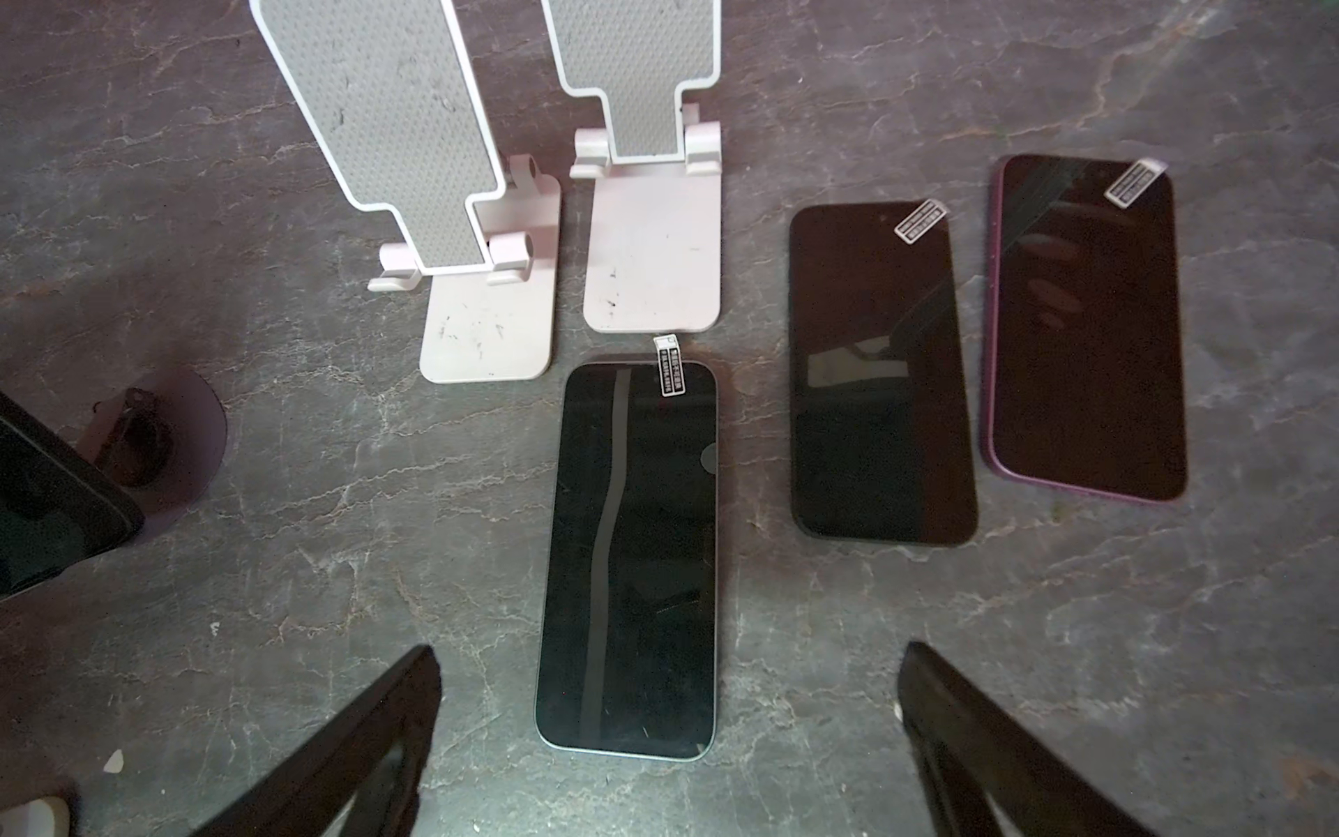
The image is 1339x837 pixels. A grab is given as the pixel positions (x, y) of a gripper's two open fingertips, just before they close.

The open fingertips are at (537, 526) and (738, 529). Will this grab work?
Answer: Yes

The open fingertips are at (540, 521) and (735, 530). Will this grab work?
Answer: Yes

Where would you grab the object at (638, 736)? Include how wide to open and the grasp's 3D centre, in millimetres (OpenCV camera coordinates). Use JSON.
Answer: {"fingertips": [[534, 527], [741, 534]], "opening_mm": 90, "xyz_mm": [-11, 50, 202]}

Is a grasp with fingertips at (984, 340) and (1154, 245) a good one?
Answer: No

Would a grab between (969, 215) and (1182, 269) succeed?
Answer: Yes

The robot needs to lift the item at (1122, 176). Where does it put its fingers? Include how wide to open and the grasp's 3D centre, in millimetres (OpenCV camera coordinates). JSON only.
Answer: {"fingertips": [[967, 288], [1183, 306]], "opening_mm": 87, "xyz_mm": [183, -45, 210]}

